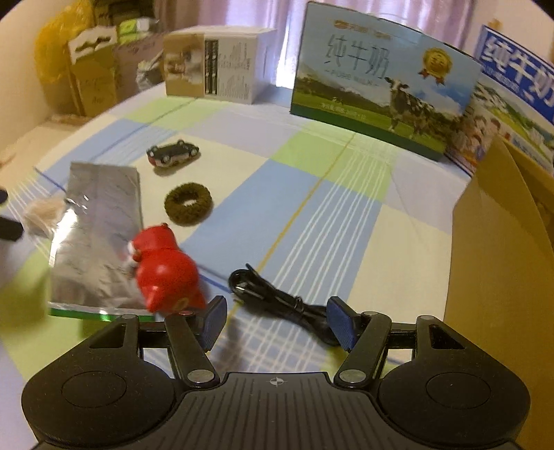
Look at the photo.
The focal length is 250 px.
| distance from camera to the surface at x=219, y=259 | 0.211 m |
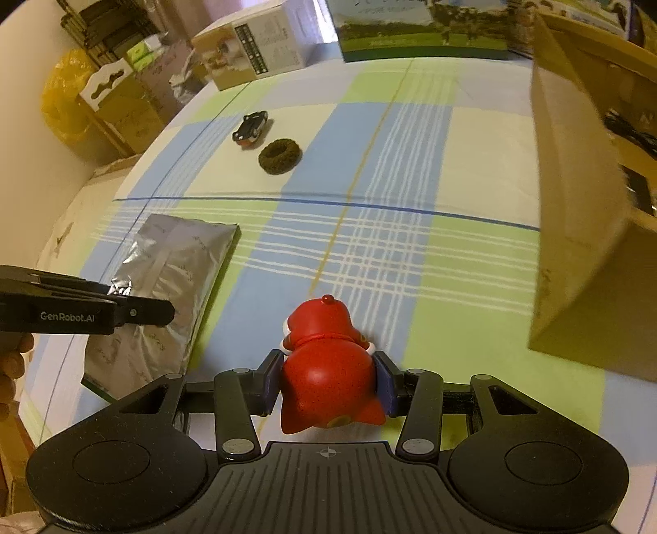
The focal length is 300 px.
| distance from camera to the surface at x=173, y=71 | 0.900 m |
